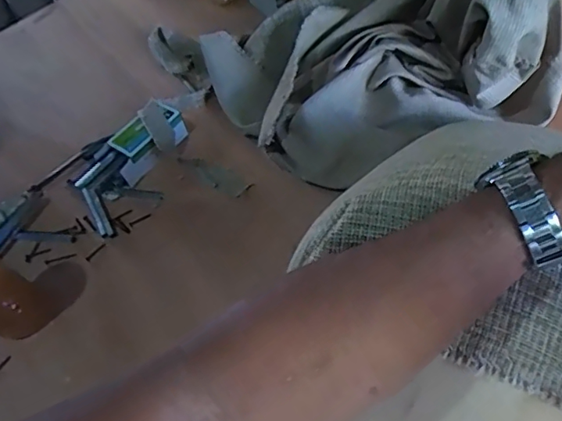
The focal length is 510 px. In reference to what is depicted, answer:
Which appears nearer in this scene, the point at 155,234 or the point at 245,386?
the point at 245,386

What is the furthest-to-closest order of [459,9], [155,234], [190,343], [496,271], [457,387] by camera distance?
1. [155,234]
2. [459,9]
3. [457,387]
4. [190,343]
5. [496,271]

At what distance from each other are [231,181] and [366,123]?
0.797ft

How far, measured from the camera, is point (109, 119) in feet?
3.702

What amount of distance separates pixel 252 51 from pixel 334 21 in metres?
0.160

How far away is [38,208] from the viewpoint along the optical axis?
0.913m

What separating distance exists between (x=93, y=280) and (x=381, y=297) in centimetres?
66.4

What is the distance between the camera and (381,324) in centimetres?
26.1

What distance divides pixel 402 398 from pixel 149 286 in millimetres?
564

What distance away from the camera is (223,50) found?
3.214ft

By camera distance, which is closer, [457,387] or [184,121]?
[457,387]

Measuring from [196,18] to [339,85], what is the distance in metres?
0.472

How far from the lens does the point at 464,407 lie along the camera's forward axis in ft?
1.100

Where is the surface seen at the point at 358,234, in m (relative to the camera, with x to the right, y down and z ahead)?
(0.048, 0.015, 0.316)

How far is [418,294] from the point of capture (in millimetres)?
259

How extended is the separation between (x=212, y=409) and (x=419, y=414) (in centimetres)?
15.4

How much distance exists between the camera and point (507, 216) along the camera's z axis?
0.819ft

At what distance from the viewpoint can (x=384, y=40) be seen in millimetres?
822

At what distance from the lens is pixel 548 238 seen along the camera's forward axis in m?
0.249

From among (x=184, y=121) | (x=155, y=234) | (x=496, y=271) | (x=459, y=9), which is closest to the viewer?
(x=496, y=271)

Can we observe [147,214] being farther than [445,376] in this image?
Yes

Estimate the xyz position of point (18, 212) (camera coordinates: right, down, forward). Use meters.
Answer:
(-0.429, 0.002, 0.906)

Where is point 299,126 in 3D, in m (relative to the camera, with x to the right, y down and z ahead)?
(0.032, -0.140, 0.850)
